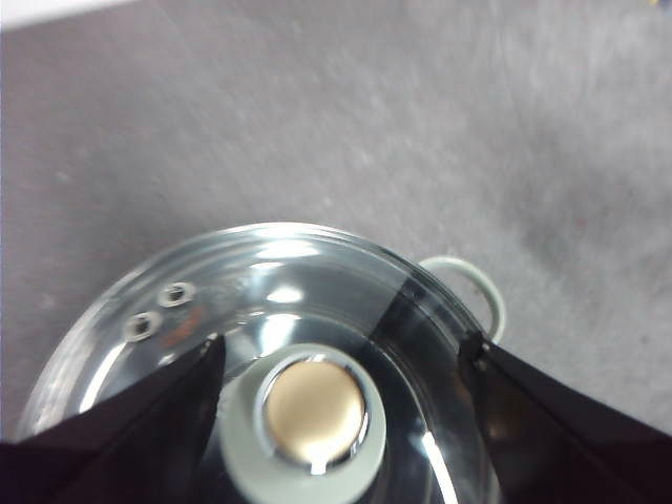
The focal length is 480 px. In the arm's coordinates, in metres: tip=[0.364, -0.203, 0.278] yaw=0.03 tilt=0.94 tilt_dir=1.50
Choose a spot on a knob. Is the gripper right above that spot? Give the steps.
Knob: pixel (313, 415)
Spot straight below the gripper: (323, 411)
Gap right in the image ≈ -0.003 m
Gap up in the image ≈ -0.002 m
Image right, in the arm's axes = (cos(yaw), sin(yaw)) = (cos(0.03), sin(0.03)) = (1.000, 0.030)
Image up, in the arm's axes = (-sin(yaw), cos(yaw)) = (-0.030, 1.000)
Move = gap right · image right + gap up · image up = -0.003 · (1.000, 0.030) + (-0.002) · (-0.030, 1.000) = (-0.003, -0.002) m
New position = tip + move = (0.364, -0.203) + (-0.003, -0.002) = (0.361, -0.205) m
Length of the move = √((-0.003)² + (-0.002)²) = 0.004 m
Lined up (within 0.02 m)? 0.004 < 0.02, so yes
